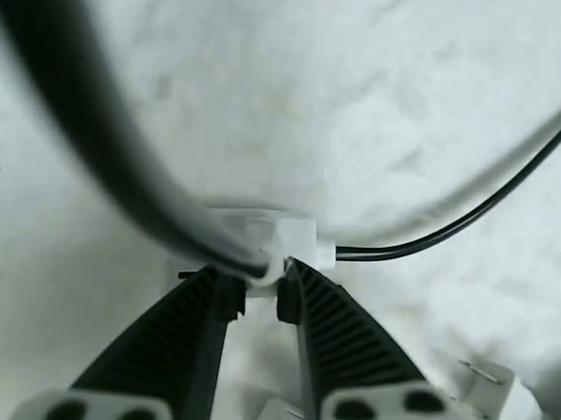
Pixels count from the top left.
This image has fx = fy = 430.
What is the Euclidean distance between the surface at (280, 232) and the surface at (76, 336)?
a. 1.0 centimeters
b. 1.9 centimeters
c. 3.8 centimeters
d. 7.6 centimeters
d
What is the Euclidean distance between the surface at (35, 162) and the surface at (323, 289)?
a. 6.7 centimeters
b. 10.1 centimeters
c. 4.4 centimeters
b
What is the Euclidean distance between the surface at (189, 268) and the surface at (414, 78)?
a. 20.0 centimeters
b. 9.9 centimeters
b
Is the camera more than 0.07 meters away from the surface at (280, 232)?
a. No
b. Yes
b
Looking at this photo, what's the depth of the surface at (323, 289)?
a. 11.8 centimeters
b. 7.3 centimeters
a
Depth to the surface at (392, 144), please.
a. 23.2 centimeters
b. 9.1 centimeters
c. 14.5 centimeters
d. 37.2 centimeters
c
